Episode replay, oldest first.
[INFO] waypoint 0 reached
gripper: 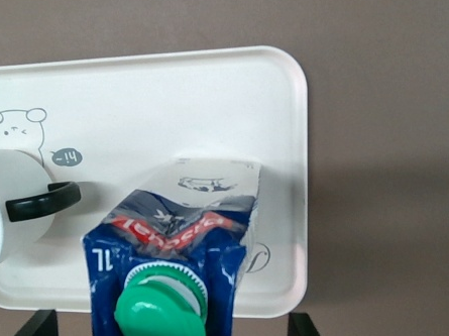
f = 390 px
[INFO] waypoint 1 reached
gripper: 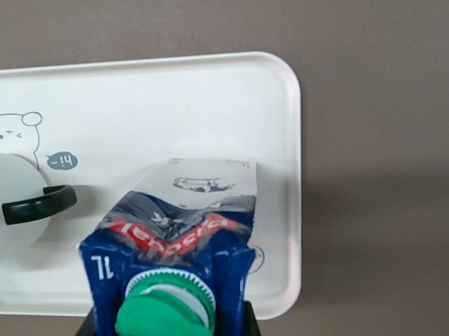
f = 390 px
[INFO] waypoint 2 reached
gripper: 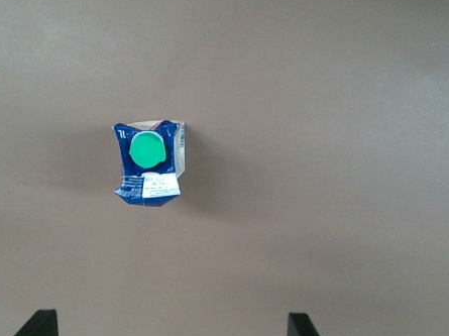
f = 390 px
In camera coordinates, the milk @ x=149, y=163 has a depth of fourteen inches.
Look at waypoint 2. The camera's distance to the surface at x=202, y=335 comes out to twenty-three inches.
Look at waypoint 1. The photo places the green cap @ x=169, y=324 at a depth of five inches.
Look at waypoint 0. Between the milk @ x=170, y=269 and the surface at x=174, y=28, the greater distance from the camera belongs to the surface at x=174, y=28.
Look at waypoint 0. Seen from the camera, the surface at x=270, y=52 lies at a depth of twelve inches.
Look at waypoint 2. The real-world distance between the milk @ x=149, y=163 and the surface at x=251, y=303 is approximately thirteen inches.
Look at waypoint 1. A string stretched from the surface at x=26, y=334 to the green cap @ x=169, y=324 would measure thirteen inches.
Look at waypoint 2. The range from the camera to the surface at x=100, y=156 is twenty-two inches.
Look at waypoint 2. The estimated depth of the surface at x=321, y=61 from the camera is twenty-two inches.
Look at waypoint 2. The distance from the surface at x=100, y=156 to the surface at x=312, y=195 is twelve inches.
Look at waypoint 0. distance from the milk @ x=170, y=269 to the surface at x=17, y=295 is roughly twelve inches
